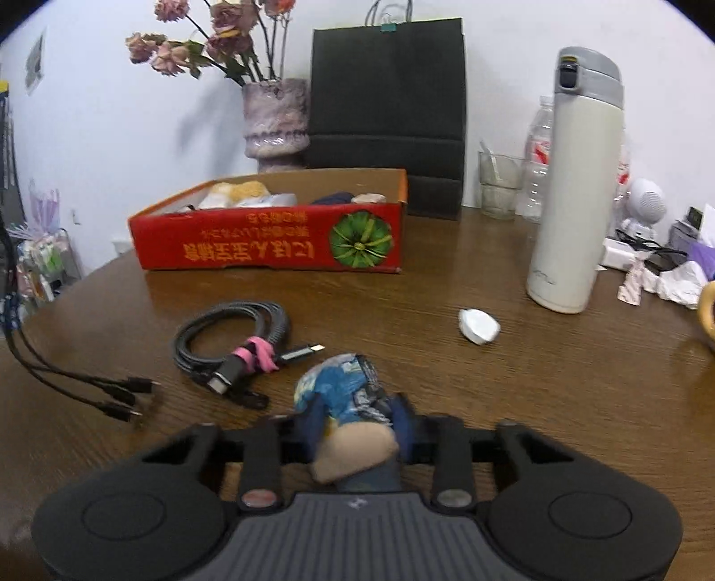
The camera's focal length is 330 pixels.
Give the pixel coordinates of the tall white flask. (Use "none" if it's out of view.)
<577, 188>
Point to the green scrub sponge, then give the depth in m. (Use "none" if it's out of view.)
none
